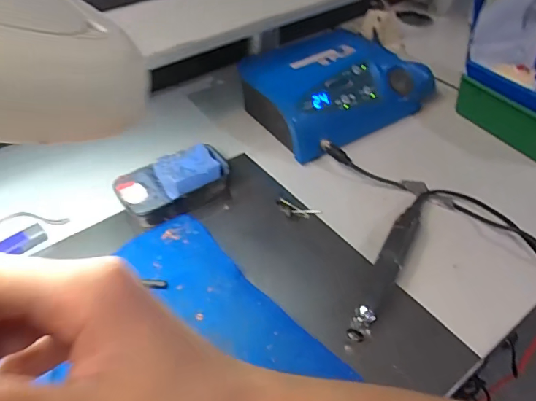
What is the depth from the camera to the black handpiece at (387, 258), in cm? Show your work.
Opposite edges: (418, 195), (354, 341)
True span across the view ≈ 16.6 cm
Apparent span = √((418 − 354)² + (341 − 195)²) = 159 px
Focal length ≈ 430 px
Distance from the camera = focal length × true span ÷ apparent span = 430 × 16.6 ÷ 159 = 44.9 cm
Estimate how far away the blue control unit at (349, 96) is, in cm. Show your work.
Opposite edges: (269, 131), (421, 63)
True span across the view ≈ 24.2 cm
Apparent span = √((421 − 269)² + (131 − 63)²) = 167 px
Distance from the camera = focal length × true span ÷ apparent span = 430 × 24.2 ÷ 167 = 62.3 cm
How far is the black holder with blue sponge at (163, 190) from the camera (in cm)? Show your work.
Opposite edges: (124, 207), (226, 160)
True span across the view ≈ 13.5 cm
Apparent span = √((226 − 124)² + (207 − 160)²) = 112 px
Distance from the camera = focal length × true span ÷ apparent span = 430 × 13.5 ÷ 112 = 51.8 cm
